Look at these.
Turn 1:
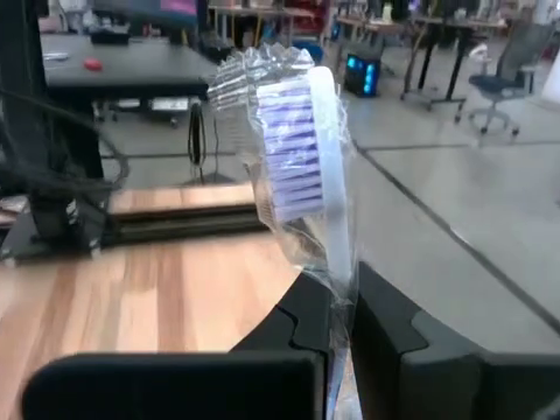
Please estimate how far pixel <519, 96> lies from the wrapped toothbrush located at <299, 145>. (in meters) About 4.64m.
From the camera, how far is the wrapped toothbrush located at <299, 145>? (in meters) 0.08m or so.
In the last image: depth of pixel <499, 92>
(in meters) Approximately 3.77m.
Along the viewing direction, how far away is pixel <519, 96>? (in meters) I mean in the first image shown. It's roughly 3.80m from the lens.
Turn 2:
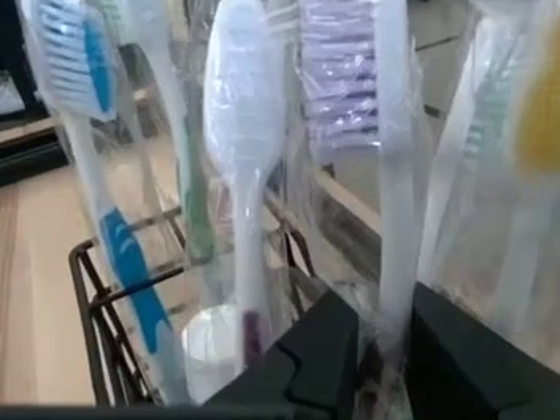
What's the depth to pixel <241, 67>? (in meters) 0.09m from the camera.
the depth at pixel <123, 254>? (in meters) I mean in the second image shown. Approximately 0.17m.
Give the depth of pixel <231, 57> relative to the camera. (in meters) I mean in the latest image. The depth is 0.09m.
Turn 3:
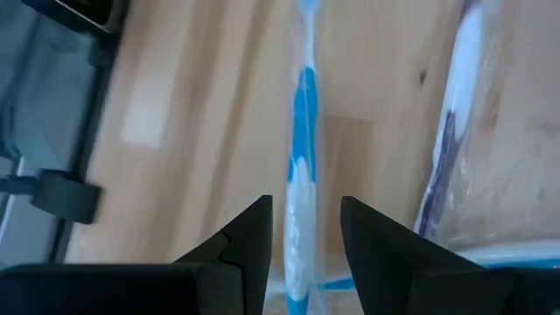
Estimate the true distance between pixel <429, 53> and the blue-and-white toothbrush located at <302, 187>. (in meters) 0.09m
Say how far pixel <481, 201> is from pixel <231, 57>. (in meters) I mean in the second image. Just about 0.05m.
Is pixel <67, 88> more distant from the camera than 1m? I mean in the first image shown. Nope.
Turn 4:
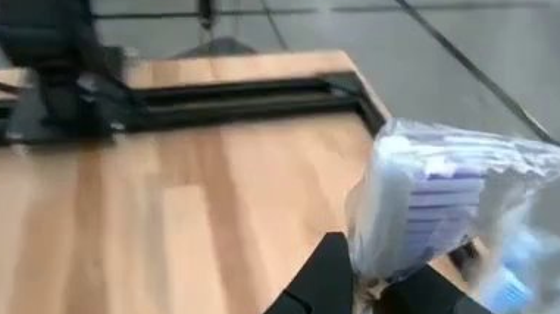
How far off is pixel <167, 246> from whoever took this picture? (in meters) It's about 0.47m away.
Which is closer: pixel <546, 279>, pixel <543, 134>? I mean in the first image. Pixel <546, 279>, I think.
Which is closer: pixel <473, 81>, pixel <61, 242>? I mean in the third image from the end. I'd say pixel <473, 81>.
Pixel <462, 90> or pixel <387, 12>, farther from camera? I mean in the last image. It would be pixel <387, 12>.
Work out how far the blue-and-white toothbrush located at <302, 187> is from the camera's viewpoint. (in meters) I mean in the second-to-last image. Somewhere near 0.14m.
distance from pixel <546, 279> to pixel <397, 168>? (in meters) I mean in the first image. Approximately 1.40m.
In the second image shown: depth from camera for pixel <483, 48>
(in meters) 0.08m, roughly.
